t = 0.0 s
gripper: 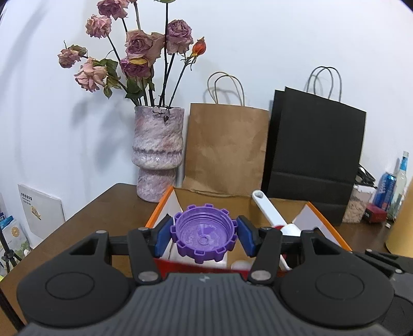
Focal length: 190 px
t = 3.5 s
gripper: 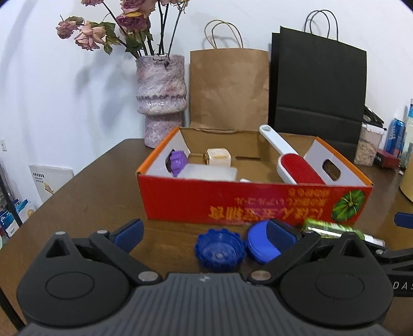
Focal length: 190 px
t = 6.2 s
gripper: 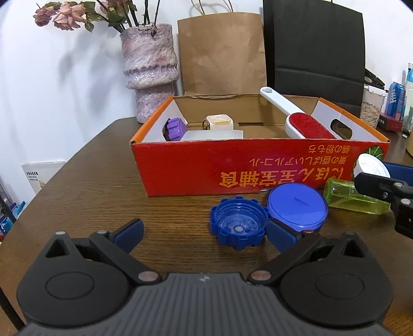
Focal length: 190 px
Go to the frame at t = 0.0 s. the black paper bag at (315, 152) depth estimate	41.1 centimeters
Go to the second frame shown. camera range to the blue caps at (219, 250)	19.3 centimeters
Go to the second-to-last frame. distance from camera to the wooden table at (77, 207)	26.9 centimeters
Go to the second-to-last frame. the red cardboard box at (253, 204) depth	22.4 centimeters
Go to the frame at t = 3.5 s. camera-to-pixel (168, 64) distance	38.2 centimeters
